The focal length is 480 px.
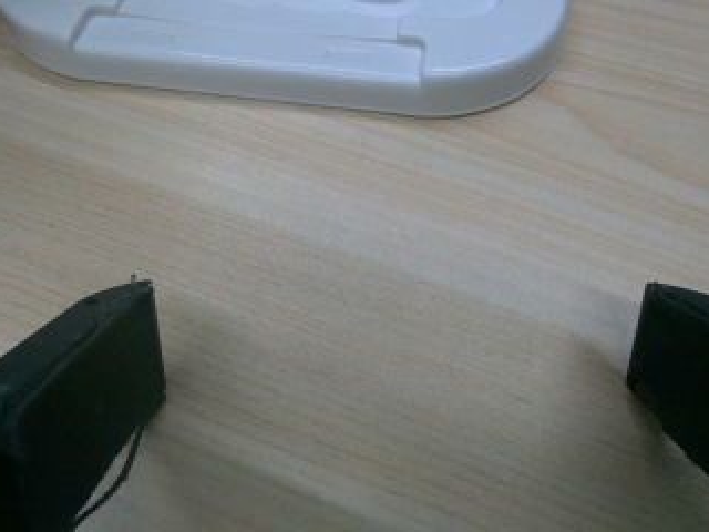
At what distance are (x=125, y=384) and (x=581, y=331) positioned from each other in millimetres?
88

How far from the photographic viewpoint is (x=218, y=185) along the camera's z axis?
120mm

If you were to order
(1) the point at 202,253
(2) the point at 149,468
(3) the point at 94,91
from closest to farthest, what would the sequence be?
1. (2) the point at 149,468
2. (1) the point at 202,253
3. (3) the point at 94,91

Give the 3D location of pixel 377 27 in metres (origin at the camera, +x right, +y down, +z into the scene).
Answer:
(0.006, -0.065, 0.131)

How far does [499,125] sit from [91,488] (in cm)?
12.0

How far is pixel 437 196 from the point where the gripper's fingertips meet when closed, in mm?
27

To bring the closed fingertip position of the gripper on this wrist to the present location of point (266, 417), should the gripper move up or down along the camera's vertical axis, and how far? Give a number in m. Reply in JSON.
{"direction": "down", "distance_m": 0.023}

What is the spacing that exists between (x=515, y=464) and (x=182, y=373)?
68 mm

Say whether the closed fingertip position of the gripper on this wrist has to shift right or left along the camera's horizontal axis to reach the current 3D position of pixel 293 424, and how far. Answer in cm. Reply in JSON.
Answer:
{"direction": "left", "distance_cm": 2.0}

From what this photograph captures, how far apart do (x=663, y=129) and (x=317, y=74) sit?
0.093m

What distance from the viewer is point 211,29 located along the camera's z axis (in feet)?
0.432

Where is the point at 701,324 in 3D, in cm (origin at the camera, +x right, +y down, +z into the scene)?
(4.9, 0.8, 6.8)

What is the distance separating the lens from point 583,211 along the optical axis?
11.7cm

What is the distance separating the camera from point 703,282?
0.108 m

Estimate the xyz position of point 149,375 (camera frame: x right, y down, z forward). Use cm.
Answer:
(-3.3, 1.8, 7.8)

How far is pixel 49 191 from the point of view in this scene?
120 millimetres

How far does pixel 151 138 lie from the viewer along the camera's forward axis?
12.7cm

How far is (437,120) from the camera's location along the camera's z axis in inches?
5.10

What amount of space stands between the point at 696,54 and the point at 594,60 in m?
0.031

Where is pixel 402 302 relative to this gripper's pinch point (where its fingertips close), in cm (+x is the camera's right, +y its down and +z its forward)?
(0.2, 0.2, -0.6)

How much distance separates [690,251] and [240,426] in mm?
107

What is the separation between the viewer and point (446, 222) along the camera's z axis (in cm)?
11.5

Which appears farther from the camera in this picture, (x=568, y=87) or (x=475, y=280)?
(x=568, y=87)

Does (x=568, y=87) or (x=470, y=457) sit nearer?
(x=470, y=457)

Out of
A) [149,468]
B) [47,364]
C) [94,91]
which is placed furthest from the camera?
[94,91]

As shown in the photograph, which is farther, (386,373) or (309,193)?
(309,193)

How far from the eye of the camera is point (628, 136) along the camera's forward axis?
127 mm
